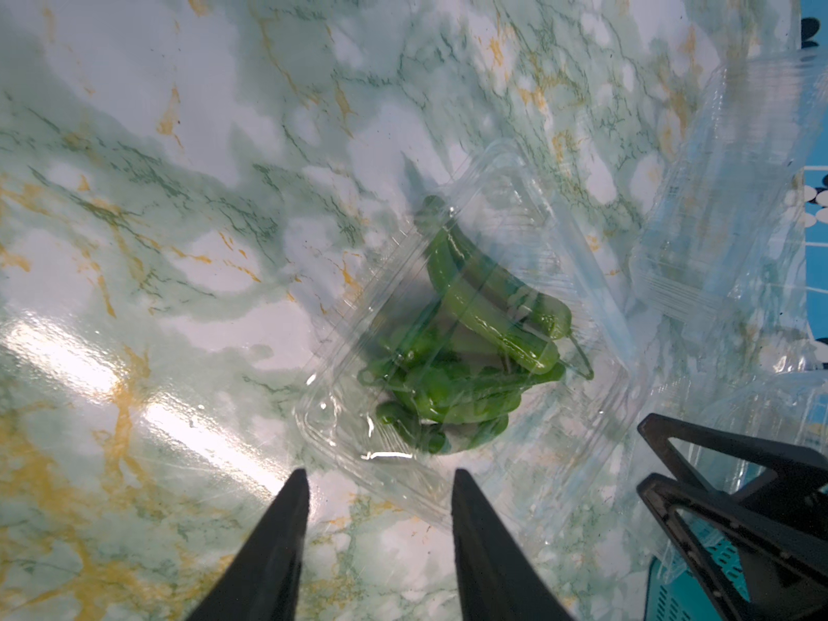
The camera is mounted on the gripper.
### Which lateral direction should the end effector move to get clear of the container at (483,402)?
left

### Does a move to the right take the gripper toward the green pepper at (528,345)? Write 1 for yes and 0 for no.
1

